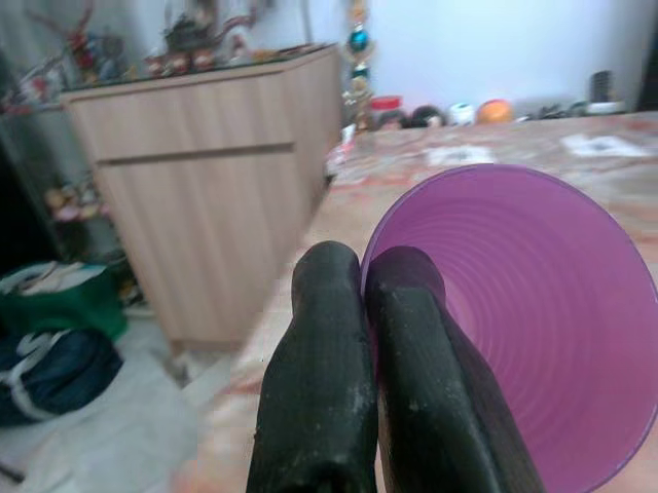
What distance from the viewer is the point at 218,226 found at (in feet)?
3.604

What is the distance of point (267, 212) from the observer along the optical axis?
1.048 meters

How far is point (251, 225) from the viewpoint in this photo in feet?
3.535

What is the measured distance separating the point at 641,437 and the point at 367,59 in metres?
1.408

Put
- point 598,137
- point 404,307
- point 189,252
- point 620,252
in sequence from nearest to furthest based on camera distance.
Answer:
1. point 404,307
2. point 620,252
3. point 598,137
4. point 189,252

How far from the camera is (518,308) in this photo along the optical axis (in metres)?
0.134

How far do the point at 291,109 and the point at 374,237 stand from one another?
87.3cm

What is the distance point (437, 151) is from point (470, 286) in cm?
67.5

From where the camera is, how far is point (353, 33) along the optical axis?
1302mm

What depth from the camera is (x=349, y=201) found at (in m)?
0.593

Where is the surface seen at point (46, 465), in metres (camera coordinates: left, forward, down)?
(0.760, 1.115, 0.583)

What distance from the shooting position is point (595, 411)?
0.100 m

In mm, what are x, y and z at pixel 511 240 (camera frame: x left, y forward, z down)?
(-56, 129, -2)

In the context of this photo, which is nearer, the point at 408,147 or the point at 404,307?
the point at 404,307

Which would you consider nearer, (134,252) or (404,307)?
(404,307)

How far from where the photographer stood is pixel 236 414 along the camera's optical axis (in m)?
0.278

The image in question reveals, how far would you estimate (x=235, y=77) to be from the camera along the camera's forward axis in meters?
0.892

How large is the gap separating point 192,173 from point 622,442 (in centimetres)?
104.7

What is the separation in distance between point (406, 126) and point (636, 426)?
51.29 inches

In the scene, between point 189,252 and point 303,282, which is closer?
point 303,282

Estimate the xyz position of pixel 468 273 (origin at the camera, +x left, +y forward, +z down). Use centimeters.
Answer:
(-4.7, 14.3, 0.9)

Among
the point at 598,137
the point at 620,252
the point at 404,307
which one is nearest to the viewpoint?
the point at 404,307
